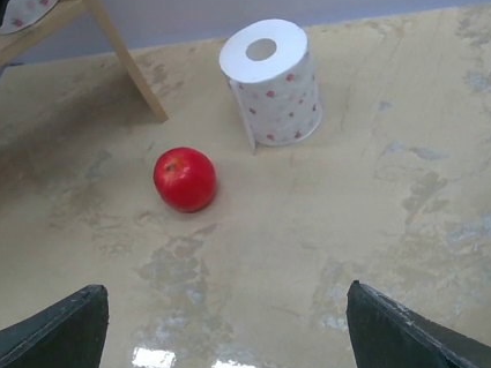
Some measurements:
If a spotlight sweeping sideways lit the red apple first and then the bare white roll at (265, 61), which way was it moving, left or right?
right
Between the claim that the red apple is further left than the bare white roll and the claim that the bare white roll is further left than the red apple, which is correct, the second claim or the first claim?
the first claim
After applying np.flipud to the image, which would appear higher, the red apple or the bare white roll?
the red apple
